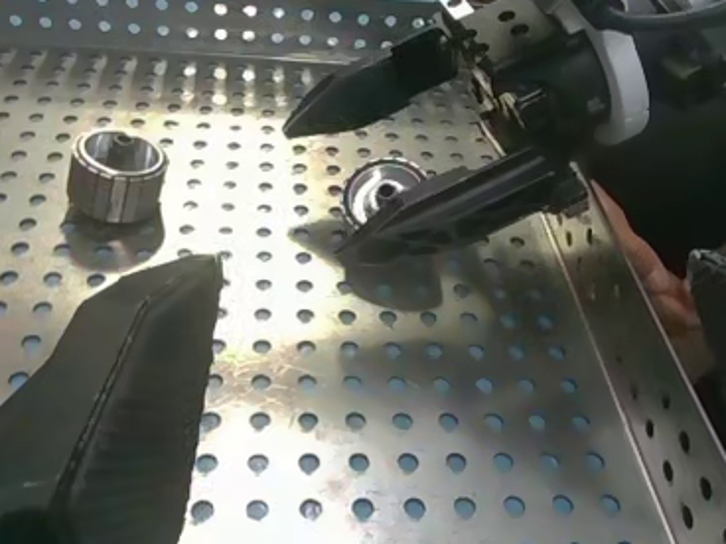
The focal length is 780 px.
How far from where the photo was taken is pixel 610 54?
248 mm

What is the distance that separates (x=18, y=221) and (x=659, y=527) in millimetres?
247

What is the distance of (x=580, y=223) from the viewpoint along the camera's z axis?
1.015ft

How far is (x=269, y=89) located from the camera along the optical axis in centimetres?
38.7

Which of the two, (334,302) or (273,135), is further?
(273,135)

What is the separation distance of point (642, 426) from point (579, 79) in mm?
115

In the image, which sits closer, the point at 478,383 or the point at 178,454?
the point at 178,454

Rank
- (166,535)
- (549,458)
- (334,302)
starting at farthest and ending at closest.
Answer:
(334,302) → (549,458) → (166,535)

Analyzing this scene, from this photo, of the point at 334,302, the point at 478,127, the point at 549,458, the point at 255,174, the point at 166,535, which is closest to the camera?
the point at 166,535

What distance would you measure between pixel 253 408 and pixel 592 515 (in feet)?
0.349

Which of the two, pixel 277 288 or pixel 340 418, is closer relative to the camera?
pixel 340 418

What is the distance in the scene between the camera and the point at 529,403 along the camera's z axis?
26.1cm

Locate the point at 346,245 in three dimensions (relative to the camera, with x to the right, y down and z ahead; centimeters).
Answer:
(-0.7, -1.1, 30.3)

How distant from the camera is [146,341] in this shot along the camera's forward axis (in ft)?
0.253

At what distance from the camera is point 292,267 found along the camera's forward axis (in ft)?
0.974

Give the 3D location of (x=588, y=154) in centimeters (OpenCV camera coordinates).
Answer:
(8.1, -4.2, 27.7)

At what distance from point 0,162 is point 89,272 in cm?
8.0

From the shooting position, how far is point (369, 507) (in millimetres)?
229

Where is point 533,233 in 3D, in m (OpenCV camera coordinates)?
(0.071, -0.016, 0.328)

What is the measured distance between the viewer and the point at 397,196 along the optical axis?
29.5cm

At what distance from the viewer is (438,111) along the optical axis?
0.390 metres

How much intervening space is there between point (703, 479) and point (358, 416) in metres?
0.103
